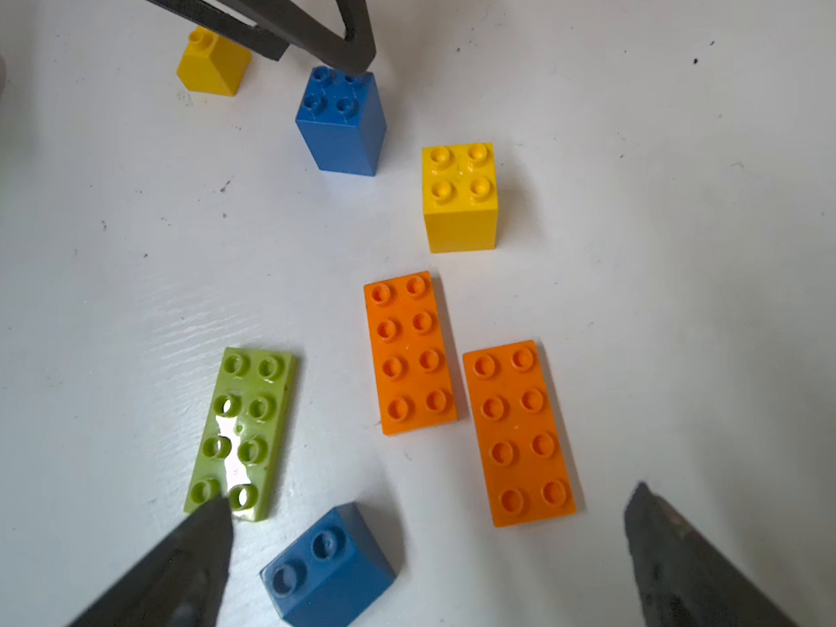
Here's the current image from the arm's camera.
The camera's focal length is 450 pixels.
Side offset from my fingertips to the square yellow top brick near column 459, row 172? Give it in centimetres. right 1.7
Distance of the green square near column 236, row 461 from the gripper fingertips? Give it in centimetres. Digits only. 12.5
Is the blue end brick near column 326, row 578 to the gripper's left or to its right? left
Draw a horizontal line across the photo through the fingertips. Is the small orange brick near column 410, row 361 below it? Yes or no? No.
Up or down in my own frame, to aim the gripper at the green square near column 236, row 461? down
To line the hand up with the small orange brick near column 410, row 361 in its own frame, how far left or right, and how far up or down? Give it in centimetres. left 0.5 / down 3.3
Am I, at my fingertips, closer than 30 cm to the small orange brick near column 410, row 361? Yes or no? Yes.
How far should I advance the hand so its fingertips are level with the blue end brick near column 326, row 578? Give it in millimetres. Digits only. 27
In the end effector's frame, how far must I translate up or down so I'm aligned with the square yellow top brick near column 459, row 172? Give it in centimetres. up 3.6
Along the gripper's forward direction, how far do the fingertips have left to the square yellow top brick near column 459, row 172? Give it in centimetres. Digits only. 13.5
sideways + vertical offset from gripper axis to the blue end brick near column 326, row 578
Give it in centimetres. left 3.1 / down 6.1
